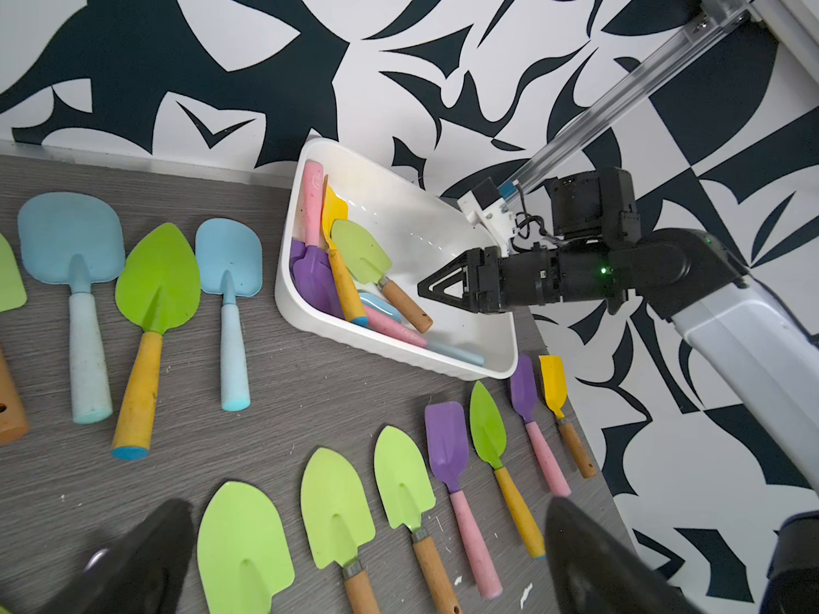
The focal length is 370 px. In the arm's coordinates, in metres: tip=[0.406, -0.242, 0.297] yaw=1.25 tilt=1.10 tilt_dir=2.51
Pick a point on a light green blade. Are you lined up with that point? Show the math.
Light green blade: at (246, 566)
Where the gripper would land if lowered vertically: (186, 540)
Gap right in the picture ≈ 0.052 m
Gap up in the picture ≈ -0.017 m
Picture right, in the arm's axes = (cos(yaw), sin(yaw)) = (cos(1.25), sin(1.25)) = (0.315, 0.949)
Picture up, in the arm's axes = (-sin(yaw), cos(yaw)) = (-0.949, 0.315)
Move = gap right * picture right + gap up * picture up = 0.052 * (0.315, 0.949) + (-0.017) * (-0.949, 0.315) = (0.033, 0.044) m
Goal = tip + move = (0.406, -0.242) + (0.033, 0.044) = (0.439, -0.198) m
Distance to move = sqrt(0.033^2 + 0.044^2) = 0.055 m
Lined up (within 0.02 m)? 0.055 >= 0.02, so no
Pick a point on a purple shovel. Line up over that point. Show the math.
Purple shovel: at (445, 416)
Where the gripper would land if lowered vertically: (186, 540)
Gap right in the picture ≈ 0.276 m
Gap up in the picture ≈ 0.131 m
Picture right, in the arm's axes = (cos(yaw), sin(yaw)) = (cos(1.25), sin(1.25)) = (0.315, 0.949)
Picture up, in the arm's axes = (-sin(yaw), cos(yaw)) = (-0.949, 0.315)
Move = gap right * picture right + gap up * picture up = 0.276 * (0.315, 0.949) + 0.131 * (-0.949, 0.315) = (-0.037, 0.303) m
Goal = tip + move = (0.406, -0.242) + (-0.037, 0.303) = (0.369, 0.061) m
Distance to move = sqrt((-0.037)^2 + 0.303^2) = 0.305 m
Lined up before moving (within 0.02 m)? 0.305 >= 0.02, so no
